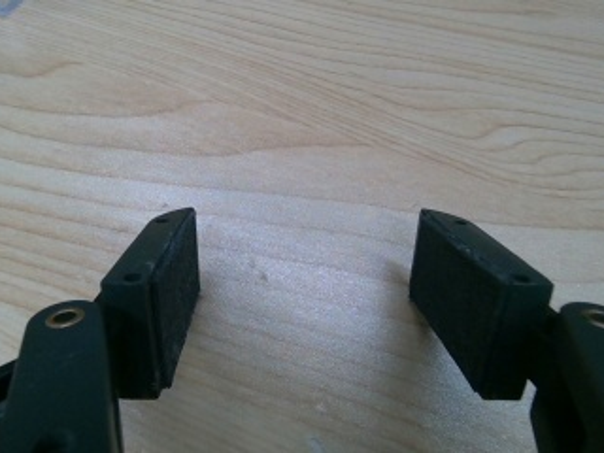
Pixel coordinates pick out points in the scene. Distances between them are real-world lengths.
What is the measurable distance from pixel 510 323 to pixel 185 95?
118mm

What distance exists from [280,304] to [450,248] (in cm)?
4.5

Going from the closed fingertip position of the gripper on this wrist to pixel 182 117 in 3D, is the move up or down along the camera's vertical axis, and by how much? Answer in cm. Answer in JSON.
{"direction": "up", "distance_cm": 4.0}

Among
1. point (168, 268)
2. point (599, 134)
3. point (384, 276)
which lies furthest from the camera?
point (599, 134)

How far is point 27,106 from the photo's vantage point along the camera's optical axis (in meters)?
0.130

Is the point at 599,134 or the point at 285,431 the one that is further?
the point at 599,134

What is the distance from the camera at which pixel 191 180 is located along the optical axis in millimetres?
121

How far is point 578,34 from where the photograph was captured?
16.8 cm

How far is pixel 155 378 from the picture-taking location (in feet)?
0.214

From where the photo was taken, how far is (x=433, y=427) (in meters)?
0.094

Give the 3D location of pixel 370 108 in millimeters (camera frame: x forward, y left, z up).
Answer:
(140, -23, 40)

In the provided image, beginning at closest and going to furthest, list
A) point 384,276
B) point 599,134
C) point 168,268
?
point 168,268, point 384,276, point 599,134

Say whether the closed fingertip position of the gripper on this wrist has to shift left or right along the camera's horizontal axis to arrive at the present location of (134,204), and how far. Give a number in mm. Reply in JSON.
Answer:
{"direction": "left", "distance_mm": 49}

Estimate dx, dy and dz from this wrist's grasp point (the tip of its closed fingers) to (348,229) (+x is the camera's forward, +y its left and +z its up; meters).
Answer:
(0.006, -0.013, 0.003)

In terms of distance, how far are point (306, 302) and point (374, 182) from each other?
4.4cm

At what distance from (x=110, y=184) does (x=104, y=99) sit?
1.43 inches

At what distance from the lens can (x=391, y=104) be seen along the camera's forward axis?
142 millimetres

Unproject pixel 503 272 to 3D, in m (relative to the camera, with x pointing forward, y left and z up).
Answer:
(0.069, -0.033, -0.008)

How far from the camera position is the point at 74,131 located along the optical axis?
0.415 ft

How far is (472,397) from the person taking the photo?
0.098 meters

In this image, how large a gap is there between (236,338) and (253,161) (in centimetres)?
5.5

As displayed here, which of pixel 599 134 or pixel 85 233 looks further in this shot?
pixel 599 134

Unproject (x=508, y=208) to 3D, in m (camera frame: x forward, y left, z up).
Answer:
(0.125, -0.061, 0.005)

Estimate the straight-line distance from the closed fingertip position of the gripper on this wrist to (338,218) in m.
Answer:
0.015

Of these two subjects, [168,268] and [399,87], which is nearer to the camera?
[168,268]

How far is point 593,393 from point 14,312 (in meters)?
0.118

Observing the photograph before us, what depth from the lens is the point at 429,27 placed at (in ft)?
0.539
